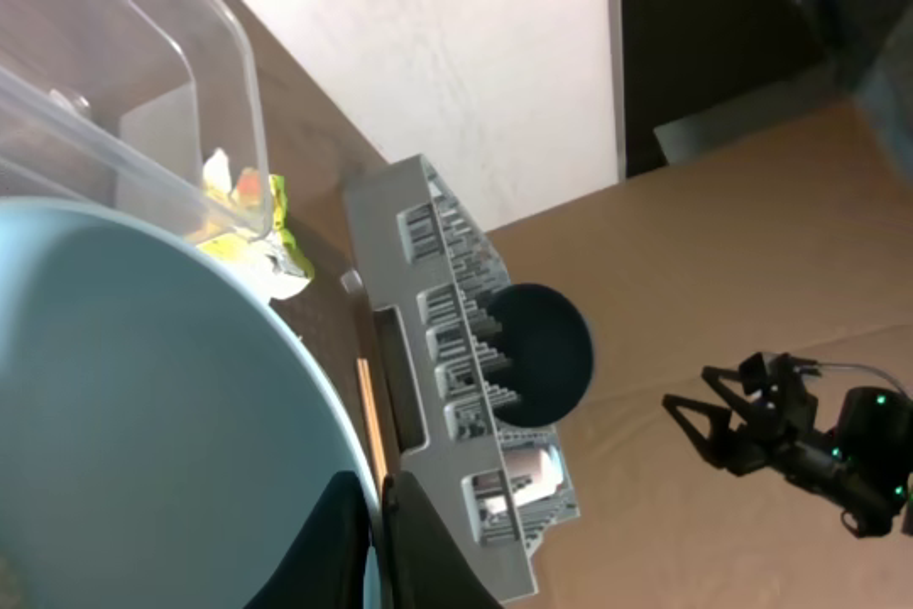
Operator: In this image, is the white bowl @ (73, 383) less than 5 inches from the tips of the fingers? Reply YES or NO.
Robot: YES.
